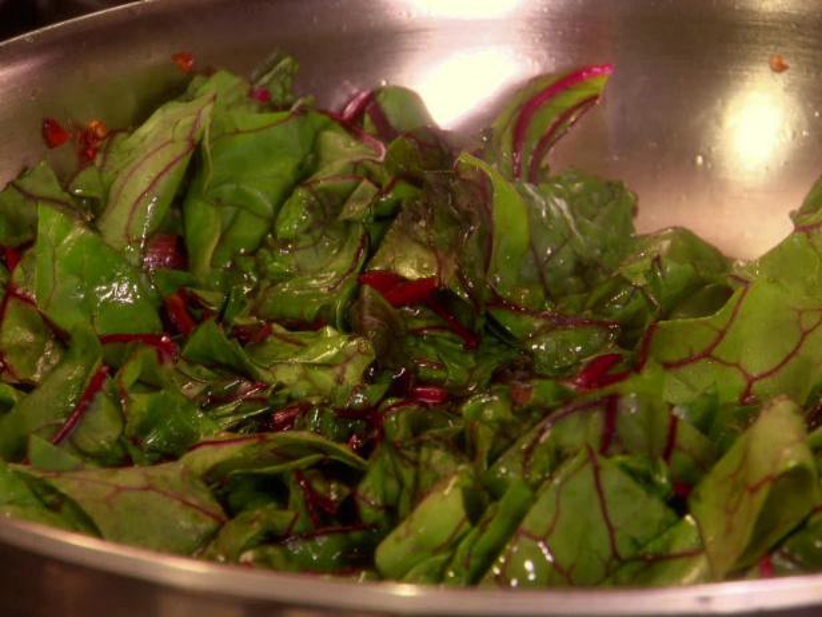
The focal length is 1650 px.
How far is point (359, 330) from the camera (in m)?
0.519
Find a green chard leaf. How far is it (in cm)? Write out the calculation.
Position in the image: (143, 504)
Edges: (26, 472), (223, 522)
Size in pixels = √((223 - 26)² + (522 - 472)²) = 203 px
Actual size ≈ 5.5 cm
Distance = focal length × actual size / size in pixels = 1650 × 5.5 / 203 = 44.7 cm
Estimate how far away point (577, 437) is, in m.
0.439
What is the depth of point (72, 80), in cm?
57.6
